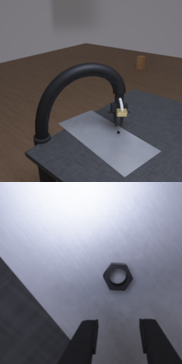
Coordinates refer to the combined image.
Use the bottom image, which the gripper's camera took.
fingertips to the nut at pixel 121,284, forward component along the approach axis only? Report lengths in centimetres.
Around 2.9 centimetres
